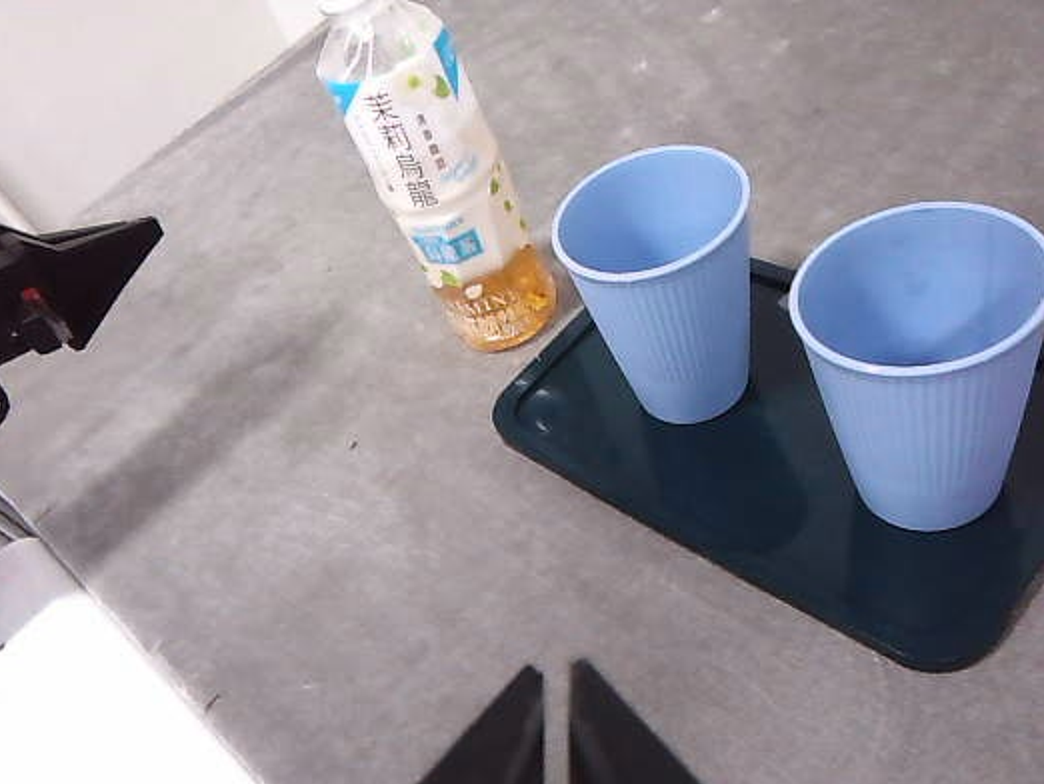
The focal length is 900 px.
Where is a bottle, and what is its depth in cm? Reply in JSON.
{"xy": [391, 71], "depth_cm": 39.7}
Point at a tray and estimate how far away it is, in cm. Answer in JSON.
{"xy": [751, 489], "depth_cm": 40.1}
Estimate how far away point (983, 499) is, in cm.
35.0
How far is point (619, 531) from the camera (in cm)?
41.4
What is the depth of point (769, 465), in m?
0.407
